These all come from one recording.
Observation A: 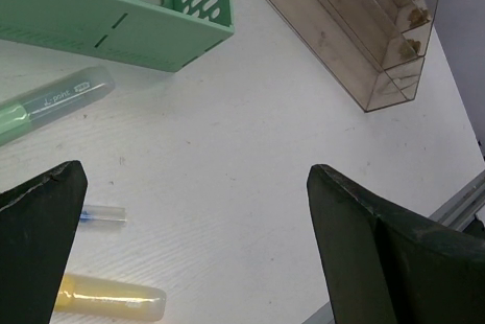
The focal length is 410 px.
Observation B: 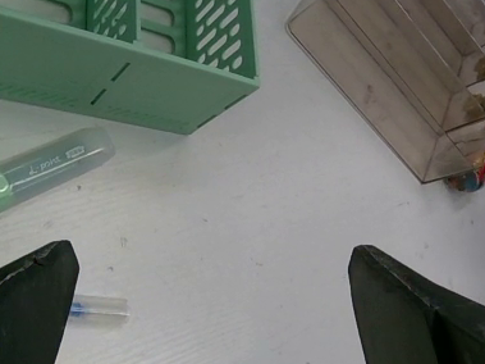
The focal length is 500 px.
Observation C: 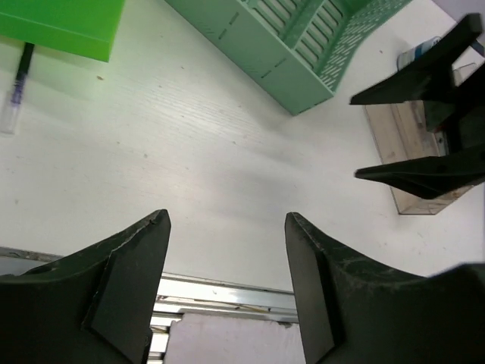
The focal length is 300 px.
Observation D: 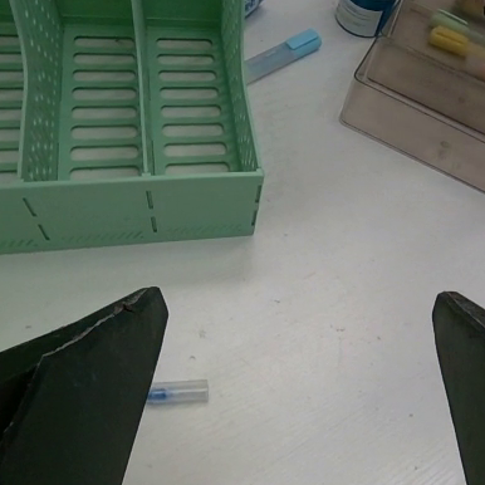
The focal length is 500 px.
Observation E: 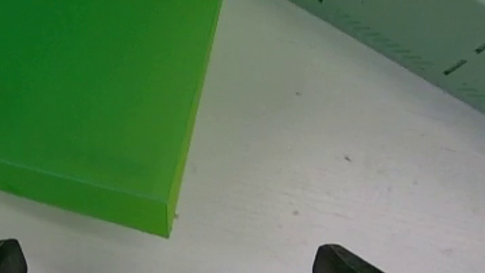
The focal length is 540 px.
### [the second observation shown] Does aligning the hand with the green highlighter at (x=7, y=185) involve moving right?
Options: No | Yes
No

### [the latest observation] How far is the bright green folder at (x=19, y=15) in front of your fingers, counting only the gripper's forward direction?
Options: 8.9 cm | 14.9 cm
14.9 cm

